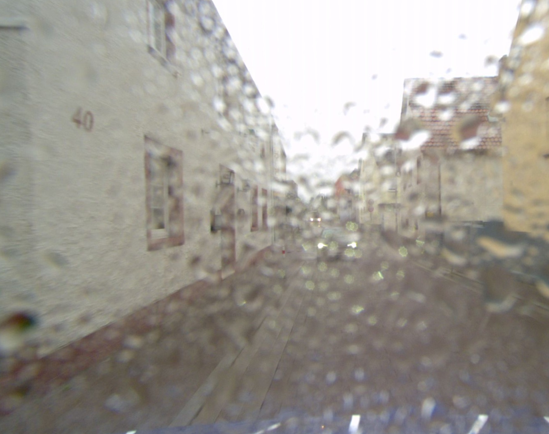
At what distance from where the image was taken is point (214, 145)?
9141mm

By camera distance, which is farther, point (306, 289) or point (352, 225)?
point (352, 225)

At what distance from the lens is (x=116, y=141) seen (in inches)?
203

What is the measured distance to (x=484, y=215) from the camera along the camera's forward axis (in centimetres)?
1673

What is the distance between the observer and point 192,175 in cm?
760

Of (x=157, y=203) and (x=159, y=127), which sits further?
(x=157, y=203)

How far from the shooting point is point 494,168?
16609 mm

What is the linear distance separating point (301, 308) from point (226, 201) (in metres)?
4.05

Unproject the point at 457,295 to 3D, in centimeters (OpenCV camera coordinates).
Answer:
(419, 180, 784)

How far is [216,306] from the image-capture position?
783 centimetres

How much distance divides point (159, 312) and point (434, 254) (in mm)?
13651

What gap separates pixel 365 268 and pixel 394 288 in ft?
14.4

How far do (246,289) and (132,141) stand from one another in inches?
199

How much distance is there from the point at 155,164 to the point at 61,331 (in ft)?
9.49

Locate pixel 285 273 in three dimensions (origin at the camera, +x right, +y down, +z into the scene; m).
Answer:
(0.47, 1.89, 12.57)

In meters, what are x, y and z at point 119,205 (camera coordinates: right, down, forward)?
(-1.81, -0.13, 5.17)

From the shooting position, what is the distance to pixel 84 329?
14.5 ft

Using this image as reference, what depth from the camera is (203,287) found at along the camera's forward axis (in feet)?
26.1

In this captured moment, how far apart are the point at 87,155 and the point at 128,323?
2.13 metres

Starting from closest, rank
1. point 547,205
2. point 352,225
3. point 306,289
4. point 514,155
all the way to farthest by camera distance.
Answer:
1. point 547,205
2. point 514,155
3. point 306,289
4. point 352,225

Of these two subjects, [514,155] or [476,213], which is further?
[476,213]

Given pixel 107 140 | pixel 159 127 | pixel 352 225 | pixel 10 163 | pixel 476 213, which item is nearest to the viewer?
pixel 10 163

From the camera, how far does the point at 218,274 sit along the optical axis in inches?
359
